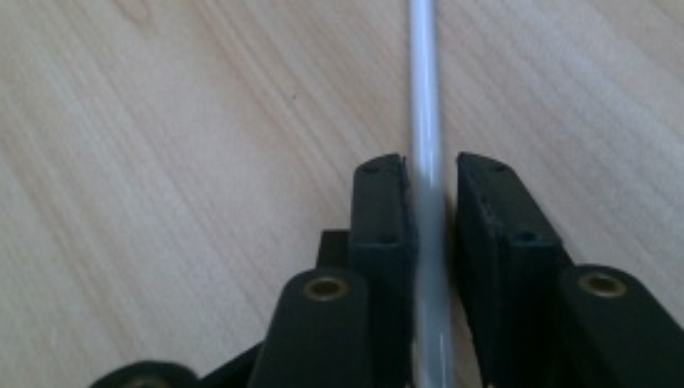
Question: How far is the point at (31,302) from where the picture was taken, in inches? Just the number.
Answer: 4.7

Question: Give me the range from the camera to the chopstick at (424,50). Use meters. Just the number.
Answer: 0.115

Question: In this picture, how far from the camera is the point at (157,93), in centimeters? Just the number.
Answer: 12.3

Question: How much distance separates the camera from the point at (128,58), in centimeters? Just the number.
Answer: 12.6

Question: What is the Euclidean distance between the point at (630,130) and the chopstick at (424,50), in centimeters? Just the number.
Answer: 4.7

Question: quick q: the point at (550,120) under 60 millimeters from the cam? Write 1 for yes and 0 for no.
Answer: 0

